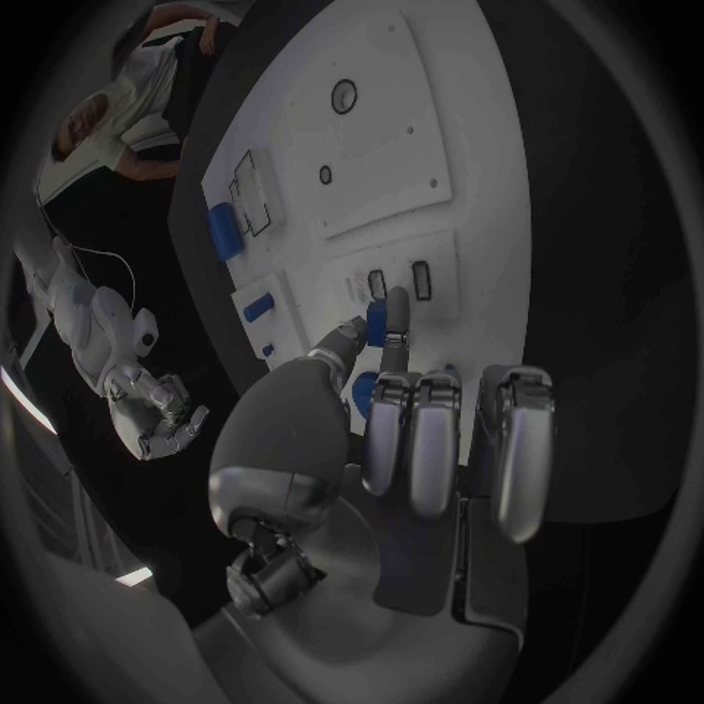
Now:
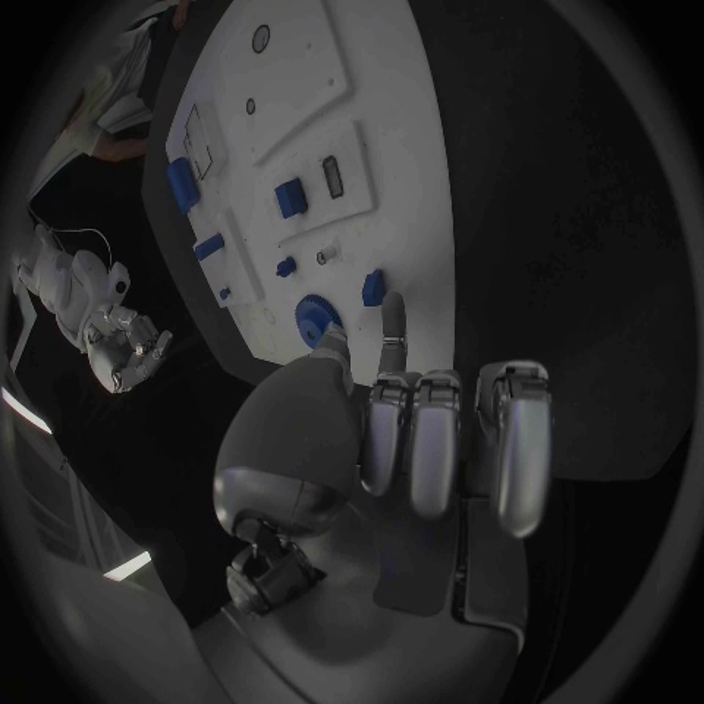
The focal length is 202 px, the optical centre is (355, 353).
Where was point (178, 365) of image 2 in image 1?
[194, 393]
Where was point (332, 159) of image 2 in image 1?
[424, 264]
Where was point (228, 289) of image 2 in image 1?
[271, 347]
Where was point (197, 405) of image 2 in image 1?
[212, 434]
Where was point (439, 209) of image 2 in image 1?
[515, 326]
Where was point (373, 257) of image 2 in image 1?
[447, 355]
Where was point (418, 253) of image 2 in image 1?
[490, 358]
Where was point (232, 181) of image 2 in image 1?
[289, 244]
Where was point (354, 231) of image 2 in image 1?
[432, 329]
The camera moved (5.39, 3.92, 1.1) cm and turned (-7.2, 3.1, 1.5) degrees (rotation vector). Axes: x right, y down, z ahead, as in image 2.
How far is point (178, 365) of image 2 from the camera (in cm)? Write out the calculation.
Match in image 1: (194, 393)
Lens distortion: too large to triangulate
Estimated depth ≈ 102.4 cm
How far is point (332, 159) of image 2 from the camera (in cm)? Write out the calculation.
Match in image 1: (424, 264)
Lens distortion: too large to triangulate
Estimated depth ≈ 11.1 cm
